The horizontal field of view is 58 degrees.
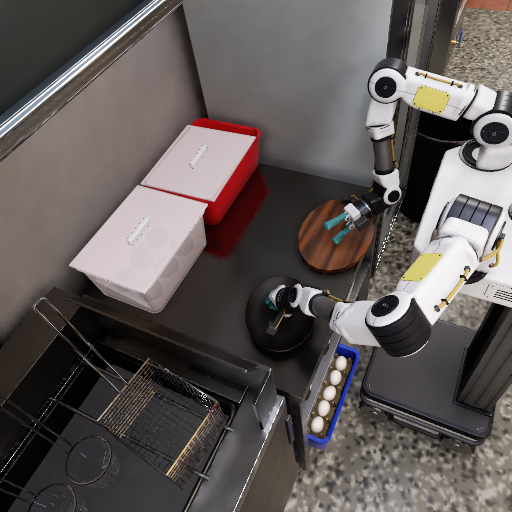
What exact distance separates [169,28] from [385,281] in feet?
4.81

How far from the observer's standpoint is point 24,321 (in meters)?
1.19

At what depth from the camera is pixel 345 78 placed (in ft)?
4.29

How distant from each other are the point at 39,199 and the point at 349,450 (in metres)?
1.42

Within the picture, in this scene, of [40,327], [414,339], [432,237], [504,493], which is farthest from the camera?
[504,493]

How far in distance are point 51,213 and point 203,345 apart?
556 mm

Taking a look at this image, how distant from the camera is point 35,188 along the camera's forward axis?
1150mm

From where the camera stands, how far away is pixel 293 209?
150.3cm

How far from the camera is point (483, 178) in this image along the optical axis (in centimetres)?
111.8

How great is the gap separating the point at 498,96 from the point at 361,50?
371mm

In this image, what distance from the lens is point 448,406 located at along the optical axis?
5.237 ft

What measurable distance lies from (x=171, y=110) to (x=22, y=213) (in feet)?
2.14

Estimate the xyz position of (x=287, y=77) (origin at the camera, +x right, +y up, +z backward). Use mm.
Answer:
(95, 540, -1389)

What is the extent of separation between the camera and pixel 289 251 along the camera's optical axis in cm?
139.5

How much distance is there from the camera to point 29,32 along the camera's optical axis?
155 millimetres

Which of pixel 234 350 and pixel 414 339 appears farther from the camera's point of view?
pixel 234 350

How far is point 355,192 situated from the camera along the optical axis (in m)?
1.52

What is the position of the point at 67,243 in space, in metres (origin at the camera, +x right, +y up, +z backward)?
(-0.534, 0.035, -1.301)

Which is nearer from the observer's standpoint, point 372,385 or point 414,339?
point 414,339

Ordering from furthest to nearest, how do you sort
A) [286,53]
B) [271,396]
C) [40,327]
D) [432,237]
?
[286,53] → [40,327] → [271,396] → [432,237]

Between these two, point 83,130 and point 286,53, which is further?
point 286,53

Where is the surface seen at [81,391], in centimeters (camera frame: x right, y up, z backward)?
(-47.6, -37.0, -125.4)

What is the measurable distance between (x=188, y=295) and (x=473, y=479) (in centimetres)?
125.0
